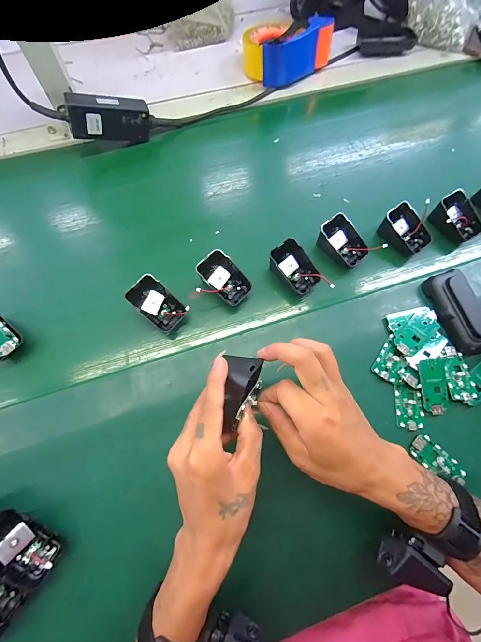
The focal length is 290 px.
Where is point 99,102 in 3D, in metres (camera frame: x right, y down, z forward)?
(-0.205, -0.317, 0.430)

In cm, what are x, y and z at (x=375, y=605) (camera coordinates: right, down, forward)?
(16.0, 33.6, 34.2)

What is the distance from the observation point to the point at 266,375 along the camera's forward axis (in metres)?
0.303

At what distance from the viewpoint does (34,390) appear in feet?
1.227

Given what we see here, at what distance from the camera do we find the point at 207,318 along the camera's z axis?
40.0 cm

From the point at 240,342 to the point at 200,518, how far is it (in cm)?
19.1

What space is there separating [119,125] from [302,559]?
0.621 m

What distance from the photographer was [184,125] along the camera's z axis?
19.74 inches

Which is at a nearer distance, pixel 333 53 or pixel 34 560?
pixel 34 560

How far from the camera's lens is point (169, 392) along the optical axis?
0.340 metres

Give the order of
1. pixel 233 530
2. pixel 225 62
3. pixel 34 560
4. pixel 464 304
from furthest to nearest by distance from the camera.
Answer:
pixel 225 62
pixel 464 304
pixel 34 560
pixel 233 530

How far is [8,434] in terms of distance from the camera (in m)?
0.325

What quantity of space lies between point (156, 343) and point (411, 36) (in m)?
0.766

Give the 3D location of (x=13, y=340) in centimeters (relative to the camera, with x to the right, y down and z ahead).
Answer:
(-27.0, 2.3, 35.0)

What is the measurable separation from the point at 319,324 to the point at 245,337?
0.320 feet

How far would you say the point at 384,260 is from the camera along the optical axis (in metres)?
0.421

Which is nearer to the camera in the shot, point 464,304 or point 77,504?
point 77,504

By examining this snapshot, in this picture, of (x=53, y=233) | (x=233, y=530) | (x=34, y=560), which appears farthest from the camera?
(x=53, y=233)

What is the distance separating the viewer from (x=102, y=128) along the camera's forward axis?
450mm

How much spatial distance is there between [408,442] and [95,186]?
604mm

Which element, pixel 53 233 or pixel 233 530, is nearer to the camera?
pixel 233 530

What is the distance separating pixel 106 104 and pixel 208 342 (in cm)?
38.5

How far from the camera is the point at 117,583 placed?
0.280 metres
